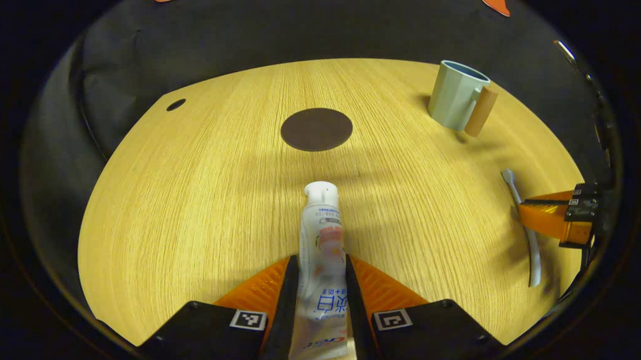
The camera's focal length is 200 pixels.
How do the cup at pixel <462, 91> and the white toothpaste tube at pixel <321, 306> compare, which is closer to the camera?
white toothpaste tube
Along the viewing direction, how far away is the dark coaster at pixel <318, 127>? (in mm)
237
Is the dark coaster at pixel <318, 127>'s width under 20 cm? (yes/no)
yes
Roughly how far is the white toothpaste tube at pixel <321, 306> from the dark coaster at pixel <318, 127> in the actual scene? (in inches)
8.3
